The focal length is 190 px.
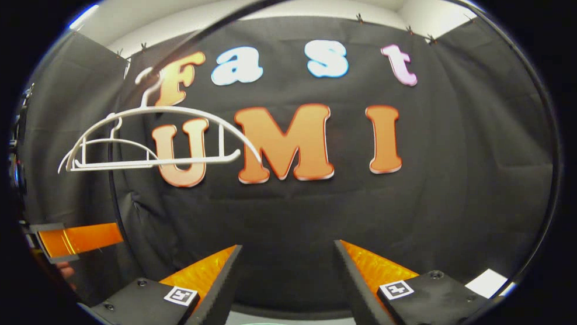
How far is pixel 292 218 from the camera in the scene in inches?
27.35

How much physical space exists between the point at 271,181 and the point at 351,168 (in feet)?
1.029

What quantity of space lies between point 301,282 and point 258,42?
1.324 m

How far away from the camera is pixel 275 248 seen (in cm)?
70.5

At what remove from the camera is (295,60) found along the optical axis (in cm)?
72.6

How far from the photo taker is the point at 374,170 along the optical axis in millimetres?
707

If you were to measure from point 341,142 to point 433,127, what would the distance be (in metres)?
0.531

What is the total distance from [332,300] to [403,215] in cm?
61.9

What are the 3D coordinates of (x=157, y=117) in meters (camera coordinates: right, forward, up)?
(-0.607, 0.696, 0.246)

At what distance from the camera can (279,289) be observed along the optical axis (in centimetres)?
71.4

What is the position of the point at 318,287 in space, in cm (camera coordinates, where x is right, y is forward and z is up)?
(15.2, 70.8, -68.2)

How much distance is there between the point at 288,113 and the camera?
27.70 inches

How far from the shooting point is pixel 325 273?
0.706m

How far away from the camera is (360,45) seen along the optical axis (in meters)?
0.732

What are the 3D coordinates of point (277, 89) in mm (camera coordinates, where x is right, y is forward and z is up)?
(-45, 716, 343)

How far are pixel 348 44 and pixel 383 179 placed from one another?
765 mm

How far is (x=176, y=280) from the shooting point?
7.8 cm

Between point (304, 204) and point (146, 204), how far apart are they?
77.4cm
